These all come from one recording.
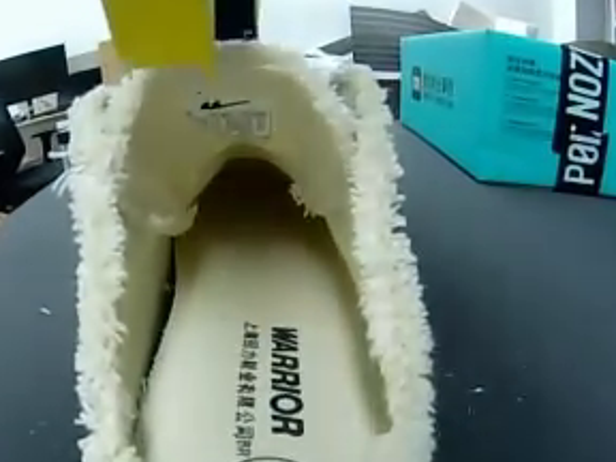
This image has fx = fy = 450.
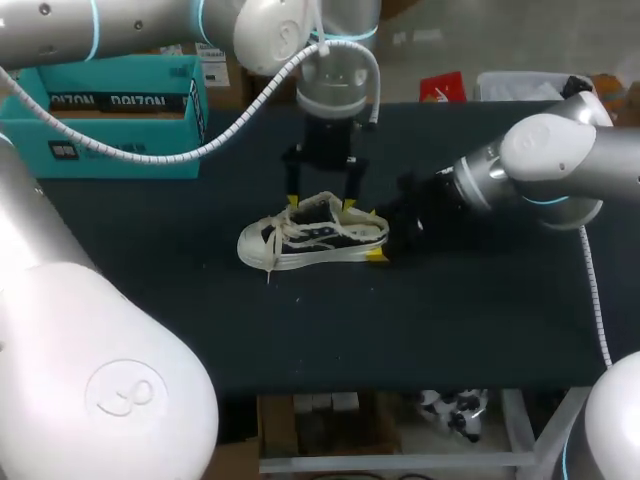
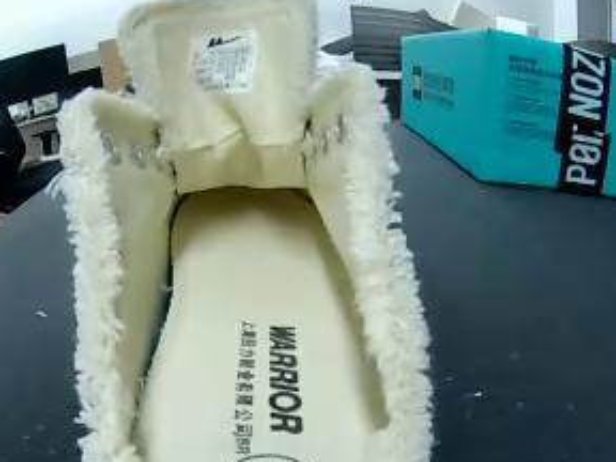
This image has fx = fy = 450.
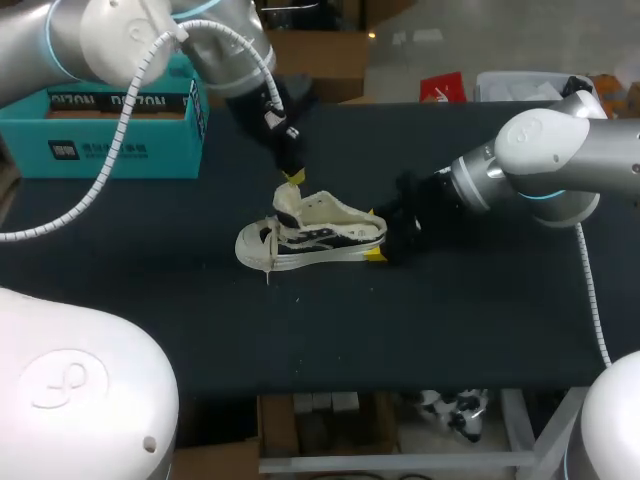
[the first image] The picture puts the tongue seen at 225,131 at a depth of 13.3cm.
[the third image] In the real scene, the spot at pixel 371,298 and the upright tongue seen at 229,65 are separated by 10.9cm, point to point.
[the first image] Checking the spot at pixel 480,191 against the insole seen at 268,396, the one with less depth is the insole seen at 268,396.
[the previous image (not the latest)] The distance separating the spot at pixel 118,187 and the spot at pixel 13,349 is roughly 12.3cm.
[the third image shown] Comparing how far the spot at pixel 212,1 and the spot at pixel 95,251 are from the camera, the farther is the spot at pixel 212,1.
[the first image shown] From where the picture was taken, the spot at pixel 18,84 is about 244.6cm away.
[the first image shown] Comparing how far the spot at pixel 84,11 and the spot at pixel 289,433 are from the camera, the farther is the spot at pixel 84,11.
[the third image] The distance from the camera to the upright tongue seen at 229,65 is 15.8cm.
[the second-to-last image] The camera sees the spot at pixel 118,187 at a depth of 11.3cm.
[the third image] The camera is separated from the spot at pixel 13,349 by 17.2cm.
